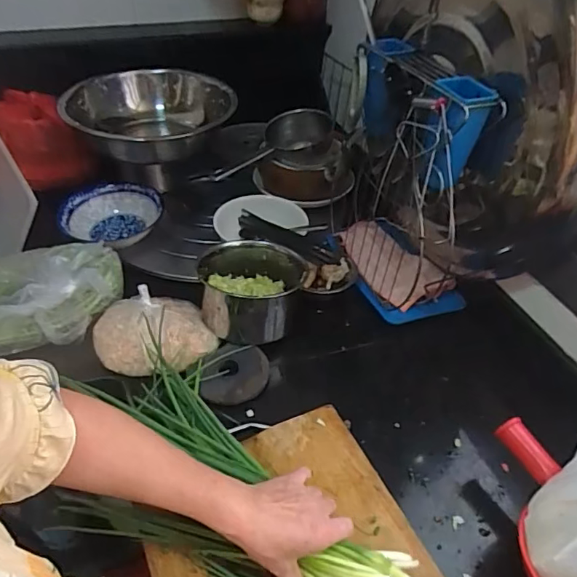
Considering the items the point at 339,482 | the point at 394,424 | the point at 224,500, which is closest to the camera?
the point at 224,500

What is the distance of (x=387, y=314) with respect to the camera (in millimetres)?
829

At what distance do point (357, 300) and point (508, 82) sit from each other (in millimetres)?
384

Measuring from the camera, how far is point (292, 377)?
0.757m

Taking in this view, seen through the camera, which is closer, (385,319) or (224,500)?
(224,500)

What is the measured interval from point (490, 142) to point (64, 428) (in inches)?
23.72

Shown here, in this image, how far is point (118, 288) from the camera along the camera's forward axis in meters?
0.823

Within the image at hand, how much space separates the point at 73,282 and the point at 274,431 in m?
0.367

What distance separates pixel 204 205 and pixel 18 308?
46.3 cm

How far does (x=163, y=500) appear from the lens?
0.433 metres

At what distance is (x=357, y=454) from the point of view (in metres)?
0.637

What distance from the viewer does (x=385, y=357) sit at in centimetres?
77.8

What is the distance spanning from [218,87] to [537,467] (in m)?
0.895

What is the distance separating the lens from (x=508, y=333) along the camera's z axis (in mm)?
753

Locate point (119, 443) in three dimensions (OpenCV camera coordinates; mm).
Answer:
(-150, 137, 426)

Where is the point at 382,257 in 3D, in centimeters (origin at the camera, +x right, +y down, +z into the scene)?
(17.1, -5.5, 92.2)

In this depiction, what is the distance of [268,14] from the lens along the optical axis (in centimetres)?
113.2

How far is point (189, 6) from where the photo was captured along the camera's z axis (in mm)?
1170

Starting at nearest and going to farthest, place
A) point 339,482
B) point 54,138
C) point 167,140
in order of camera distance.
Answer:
point 339,482, point 167,140, point 54,138

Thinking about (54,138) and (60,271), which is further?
(54,138)

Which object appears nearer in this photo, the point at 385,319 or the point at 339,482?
the point at 339,482

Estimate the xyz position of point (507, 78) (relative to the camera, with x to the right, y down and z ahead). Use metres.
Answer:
(0.271, -0.260, 0.643)

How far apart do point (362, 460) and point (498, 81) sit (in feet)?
1.673
